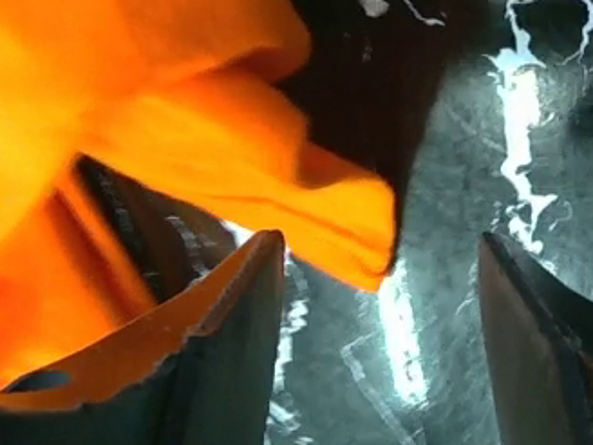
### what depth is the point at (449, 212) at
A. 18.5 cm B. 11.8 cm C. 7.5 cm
A. 18.5 cm

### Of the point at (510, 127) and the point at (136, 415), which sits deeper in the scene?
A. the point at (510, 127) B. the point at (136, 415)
A. the point at (510, 127)

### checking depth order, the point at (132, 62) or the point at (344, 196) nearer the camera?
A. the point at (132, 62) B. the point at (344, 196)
A. the point at (132, 62)

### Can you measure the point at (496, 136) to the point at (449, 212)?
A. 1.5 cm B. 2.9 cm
B. 2.9 cm

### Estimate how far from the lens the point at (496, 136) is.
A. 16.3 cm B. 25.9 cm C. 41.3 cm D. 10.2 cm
A. 16.3 cm

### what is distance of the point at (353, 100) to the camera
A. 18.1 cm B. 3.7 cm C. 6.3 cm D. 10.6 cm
A. 18.1 cm

